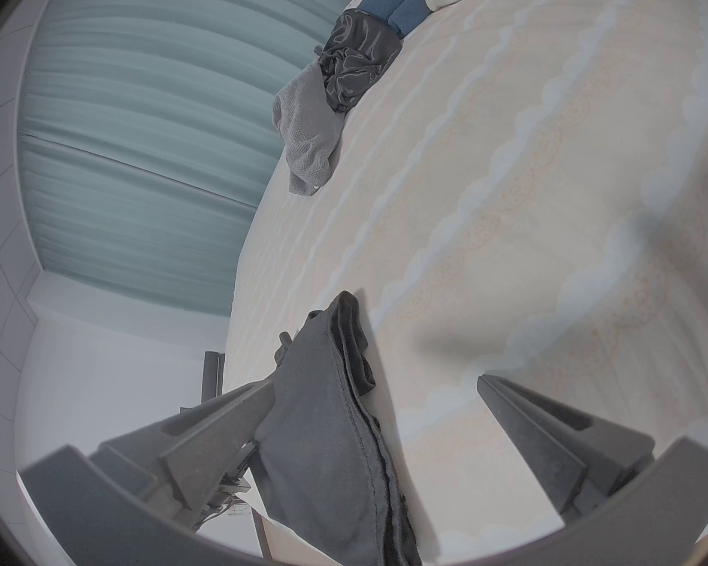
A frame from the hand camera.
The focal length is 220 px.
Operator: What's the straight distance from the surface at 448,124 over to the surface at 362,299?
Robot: about 15.3 cm
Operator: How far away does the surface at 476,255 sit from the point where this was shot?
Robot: about 10.5 cm
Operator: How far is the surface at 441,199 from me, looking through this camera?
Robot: about 13.2 cm
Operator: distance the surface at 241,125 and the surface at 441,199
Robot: about 153.9 cm
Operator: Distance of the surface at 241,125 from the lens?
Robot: about 111.1 cm
